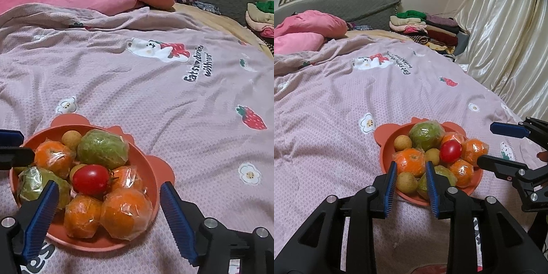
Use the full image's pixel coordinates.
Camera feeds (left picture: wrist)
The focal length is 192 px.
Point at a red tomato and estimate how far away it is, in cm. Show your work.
Position in the image: (91, 179)
Edges: (73, 176), (109, 183)
Apparent span = sqrt((109 - 73)**2 + (183 - 176)**2) = 37 px
True span ~ 3.2 cm
Distance = focal length * true span / apparent span = 192 * 3.2 / 37 = 16.6 cm
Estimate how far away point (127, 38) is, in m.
0.39
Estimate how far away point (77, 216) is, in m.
0.14
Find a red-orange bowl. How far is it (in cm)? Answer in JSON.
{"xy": [153, 178], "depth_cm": 18.5}
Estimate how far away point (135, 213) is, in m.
0.13
